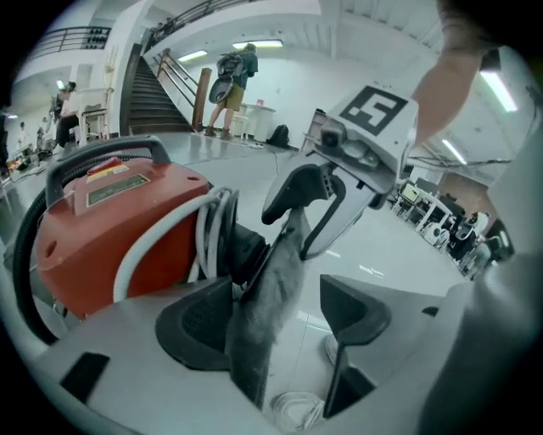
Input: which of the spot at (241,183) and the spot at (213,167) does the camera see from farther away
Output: spot at (241,183)
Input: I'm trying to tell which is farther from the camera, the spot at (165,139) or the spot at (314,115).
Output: spot at (314,115)
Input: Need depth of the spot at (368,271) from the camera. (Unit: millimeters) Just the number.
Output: 716
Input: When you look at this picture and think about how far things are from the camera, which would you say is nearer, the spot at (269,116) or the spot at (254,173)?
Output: spot at (254,173)
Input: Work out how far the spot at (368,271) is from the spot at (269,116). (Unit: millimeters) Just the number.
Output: 3031
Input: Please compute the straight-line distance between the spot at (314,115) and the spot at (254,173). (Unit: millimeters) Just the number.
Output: 2251
